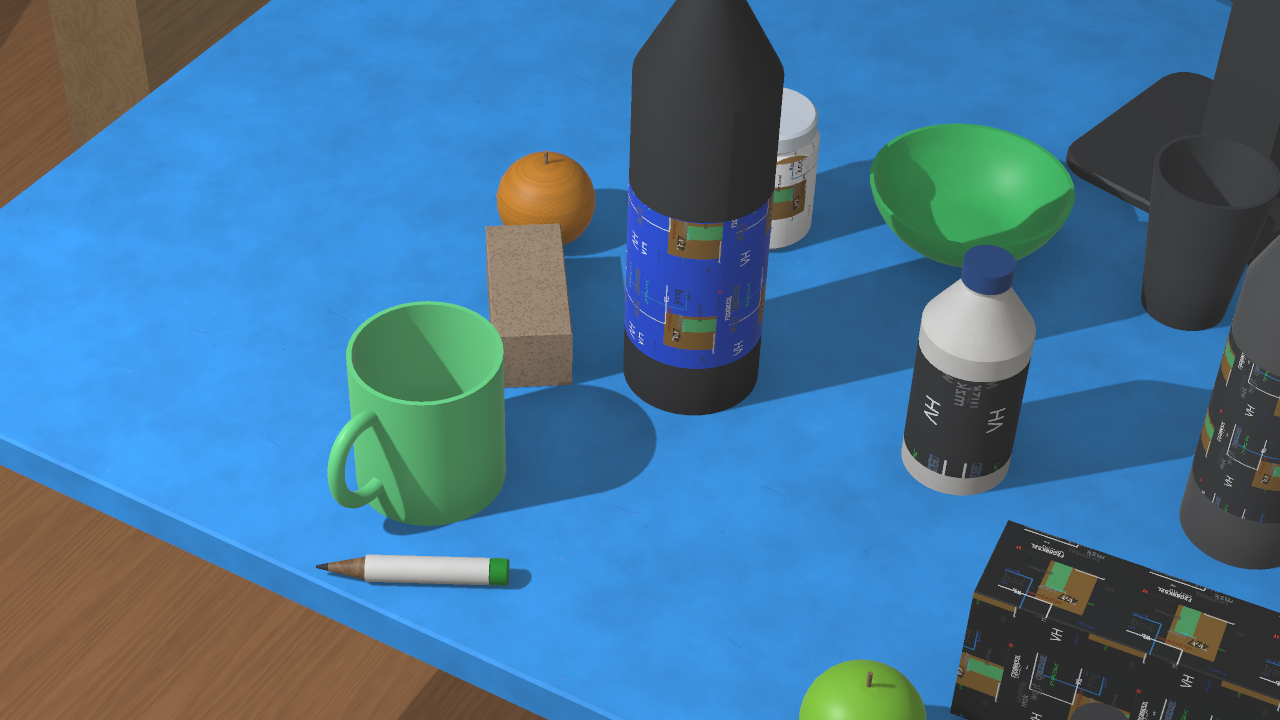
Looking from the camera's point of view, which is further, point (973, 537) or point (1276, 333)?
point (973, 537)

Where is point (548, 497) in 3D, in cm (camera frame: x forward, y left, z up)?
(129.1, 5.6, -8.4)

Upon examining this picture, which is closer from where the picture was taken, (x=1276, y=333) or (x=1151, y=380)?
(x=1276, y=333)

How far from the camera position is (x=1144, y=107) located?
1.601 meters

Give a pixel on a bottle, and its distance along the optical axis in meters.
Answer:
[969,378], 1.239 meters

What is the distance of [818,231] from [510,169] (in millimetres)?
222

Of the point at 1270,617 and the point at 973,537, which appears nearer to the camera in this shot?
the point at 1270,617

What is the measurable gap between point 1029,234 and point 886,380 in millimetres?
181

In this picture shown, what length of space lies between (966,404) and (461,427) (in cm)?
29.7

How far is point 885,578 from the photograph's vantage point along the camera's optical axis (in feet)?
4.100

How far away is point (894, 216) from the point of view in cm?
143.3

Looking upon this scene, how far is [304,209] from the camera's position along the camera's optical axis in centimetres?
149.6

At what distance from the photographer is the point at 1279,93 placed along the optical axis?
145.6 centimetres

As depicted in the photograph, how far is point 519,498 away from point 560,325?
0.394ft

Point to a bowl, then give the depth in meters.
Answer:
(970,191), 1.519 meters

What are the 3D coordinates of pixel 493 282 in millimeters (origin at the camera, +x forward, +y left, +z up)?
(1372, 95, 50)

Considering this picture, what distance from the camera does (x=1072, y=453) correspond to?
4.373 ft

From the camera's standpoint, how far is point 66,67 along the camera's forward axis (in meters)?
2.539

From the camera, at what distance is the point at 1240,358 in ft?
3.884
